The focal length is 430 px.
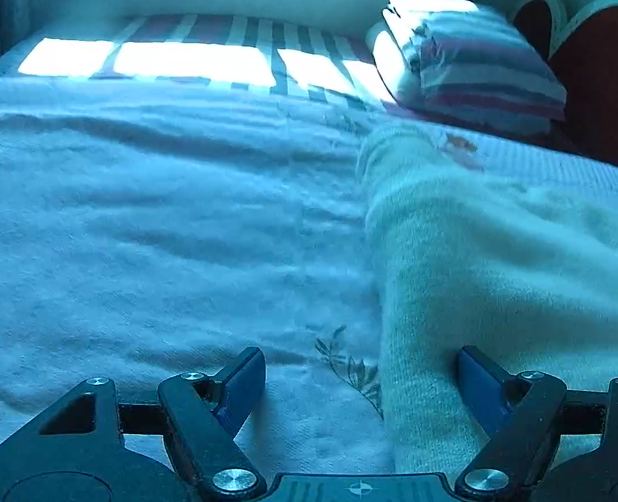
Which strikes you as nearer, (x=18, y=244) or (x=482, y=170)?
(x=18, y=244)

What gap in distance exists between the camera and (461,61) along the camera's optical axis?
1.038 m

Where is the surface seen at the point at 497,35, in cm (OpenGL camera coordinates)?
(54.4, 65.0, -108.4)

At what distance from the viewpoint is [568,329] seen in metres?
0.152

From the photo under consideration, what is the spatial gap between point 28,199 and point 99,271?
2.83 inches

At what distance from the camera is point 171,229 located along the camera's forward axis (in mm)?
200

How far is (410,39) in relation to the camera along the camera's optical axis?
1168mm

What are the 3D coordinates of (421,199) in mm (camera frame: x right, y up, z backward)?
(47, 22, -176)

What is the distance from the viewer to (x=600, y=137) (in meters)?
1.100

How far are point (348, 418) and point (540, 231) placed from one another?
0.421 feet

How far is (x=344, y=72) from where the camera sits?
126.7 cm

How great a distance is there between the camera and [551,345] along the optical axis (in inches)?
5.87

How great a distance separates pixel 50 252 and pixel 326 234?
0.448 feet

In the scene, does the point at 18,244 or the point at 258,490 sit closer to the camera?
the point at 258,490

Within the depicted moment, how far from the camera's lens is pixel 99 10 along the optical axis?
1.418 m

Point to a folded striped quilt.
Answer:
(470, 62)

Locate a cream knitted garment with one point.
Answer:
(504,269)

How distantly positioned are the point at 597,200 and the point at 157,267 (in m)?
0.364

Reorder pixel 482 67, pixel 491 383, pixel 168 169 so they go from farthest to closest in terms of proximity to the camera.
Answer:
pixel 482 67
pixel 168 169
pixel 491 383

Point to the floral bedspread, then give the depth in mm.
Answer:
(131, 229), 193 mm
